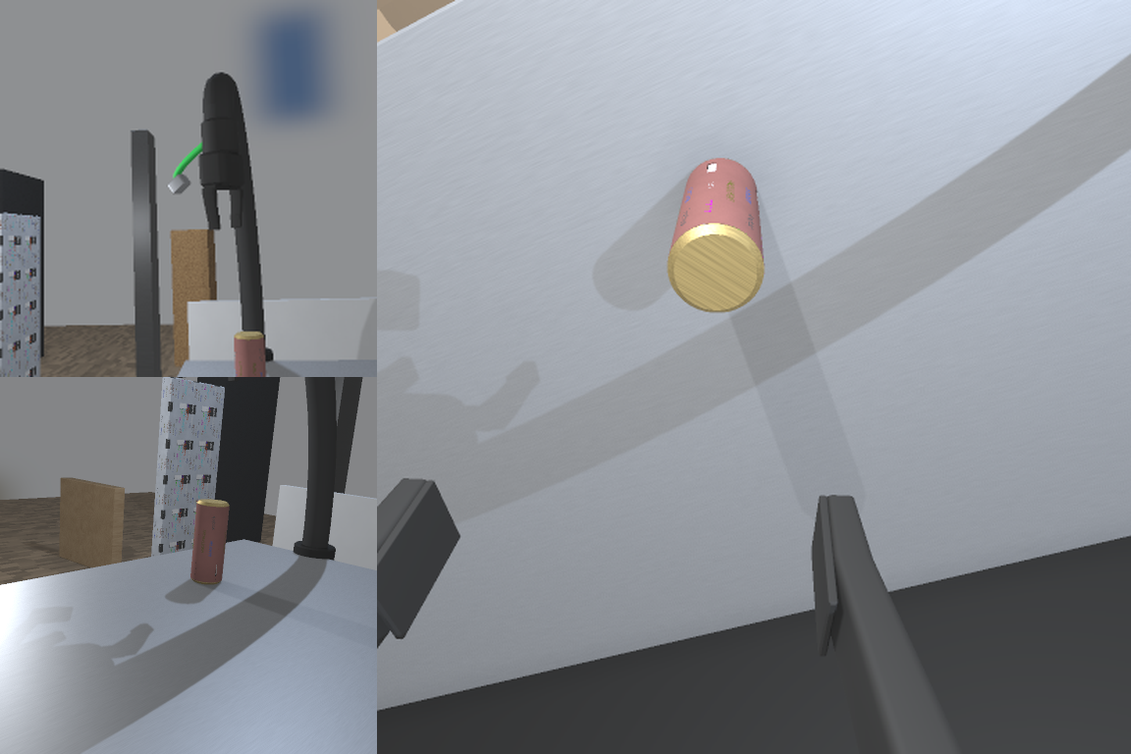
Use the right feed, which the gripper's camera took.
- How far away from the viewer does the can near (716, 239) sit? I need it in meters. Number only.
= 0.280
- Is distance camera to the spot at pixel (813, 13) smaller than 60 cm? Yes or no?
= Yes.
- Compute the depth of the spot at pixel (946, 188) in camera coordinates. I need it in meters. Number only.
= 0.401
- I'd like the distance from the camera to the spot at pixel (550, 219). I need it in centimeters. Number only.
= 40.7
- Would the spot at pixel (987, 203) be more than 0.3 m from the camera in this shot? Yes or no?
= Yes.
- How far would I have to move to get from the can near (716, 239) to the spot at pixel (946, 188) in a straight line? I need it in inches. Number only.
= 8.4
